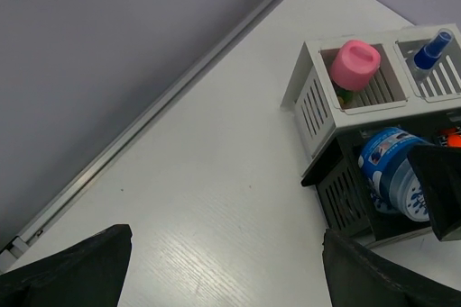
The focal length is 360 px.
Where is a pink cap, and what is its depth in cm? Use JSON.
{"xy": [356, 64], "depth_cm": 34.3}
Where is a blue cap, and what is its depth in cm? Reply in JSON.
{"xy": [428, 55], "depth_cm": 38.0}
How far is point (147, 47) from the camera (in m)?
0.43
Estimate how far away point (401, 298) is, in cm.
7.7
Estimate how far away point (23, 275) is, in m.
0.09
